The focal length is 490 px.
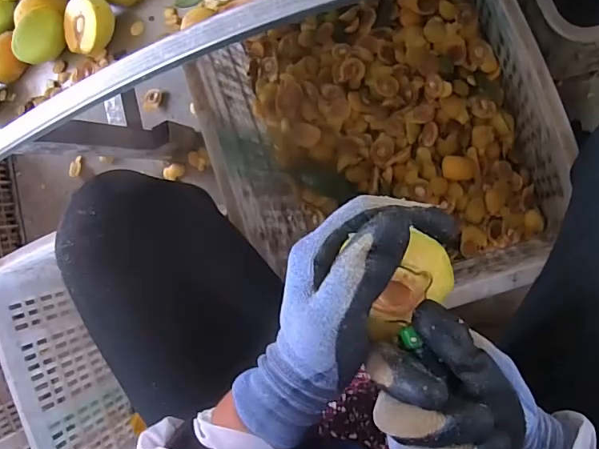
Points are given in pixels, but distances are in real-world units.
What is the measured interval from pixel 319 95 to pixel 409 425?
1.662 ft

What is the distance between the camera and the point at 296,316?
0.848 feet

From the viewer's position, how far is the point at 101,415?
798 millimetres

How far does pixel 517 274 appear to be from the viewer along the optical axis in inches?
17.35

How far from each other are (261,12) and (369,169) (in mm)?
388

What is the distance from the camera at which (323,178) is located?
0.682 m

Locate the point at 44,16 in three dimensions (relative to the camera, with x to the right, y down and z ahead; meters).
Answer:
(-0.233, -0.207, 0.391)

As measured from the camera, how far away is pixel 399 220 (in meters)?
0.237

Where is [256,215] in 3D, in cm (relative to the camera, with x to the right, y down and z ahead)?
(-4.8, -1.1, 55.7)

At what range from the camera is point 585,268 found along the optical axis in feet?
0.963

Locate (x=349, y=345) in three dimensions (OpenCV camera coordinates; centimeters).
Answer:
(2.6, 6.2, 24.8)

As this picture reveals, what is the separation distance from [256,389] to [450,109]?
468 millimetres

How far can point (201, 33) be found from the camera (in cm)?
33.8

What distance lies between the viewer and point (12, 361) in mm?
665

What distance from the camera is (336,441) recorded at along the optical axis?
0.301 metres

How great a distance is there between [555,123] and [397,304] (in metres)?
0.294
